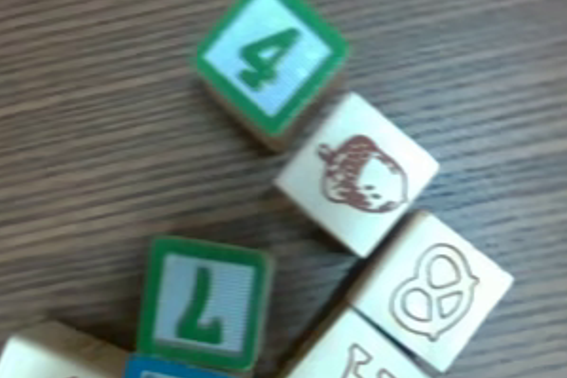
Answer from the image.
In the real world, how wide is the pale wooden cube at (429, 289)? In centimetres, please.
3.0 cm
